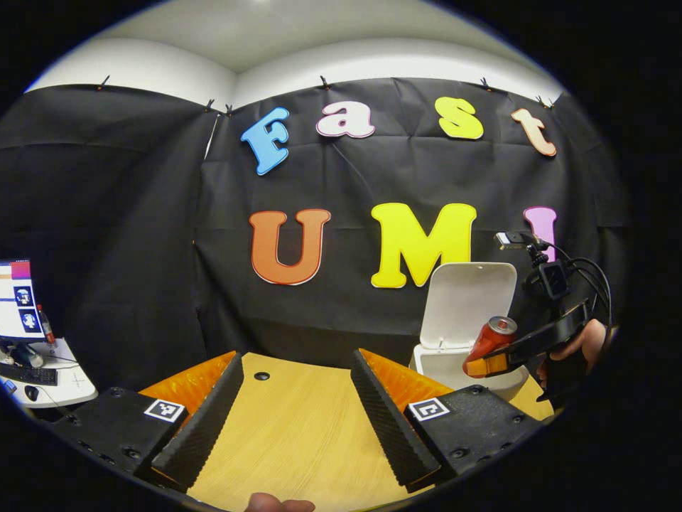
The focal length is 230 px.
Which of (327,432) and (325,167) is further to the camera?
(325,167)

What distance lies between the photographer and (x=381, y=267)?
2.557ft

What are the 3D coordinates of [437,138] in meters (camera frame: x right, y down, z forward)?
(0.400, -0.513, 0.723)

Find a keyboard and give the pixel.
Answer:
(26, 373)

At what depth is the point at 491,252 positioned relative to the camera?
68.1 centimetres

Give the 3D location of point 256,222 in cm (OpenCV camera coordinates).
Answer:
(-34.0, -15.6, 87.1)

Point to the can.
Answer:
(492, 340)

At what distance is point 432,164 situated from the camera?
73.5 cm

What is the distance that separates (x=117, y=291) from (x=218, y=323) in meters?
0.514

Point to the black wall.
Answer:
(119, 235)

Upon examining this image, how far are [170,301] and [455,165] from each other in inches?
50.83

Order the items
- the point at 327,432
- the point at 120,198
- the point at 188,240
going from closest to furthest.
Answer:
the point at 327,432 → the point at 120,198 → the point at 188,240

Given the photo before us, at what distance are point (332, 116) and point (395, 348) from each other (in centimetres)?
110.3

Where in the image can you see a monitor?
(0,299)

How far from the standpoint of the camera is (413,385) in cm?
9.4

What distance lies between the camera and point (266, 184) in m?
0.871

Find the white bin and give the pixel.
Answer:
(445, 364)

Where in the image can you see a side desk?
(62, 387)

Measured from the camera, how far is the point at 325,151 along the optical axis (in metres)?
0.828

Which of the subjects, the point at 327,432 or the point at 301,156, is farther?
the point at 301,156

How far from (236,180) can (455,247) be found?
3.053 feet

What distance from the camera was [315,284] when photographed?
0.829 metres

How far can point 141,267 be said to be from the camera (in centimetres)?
60.7
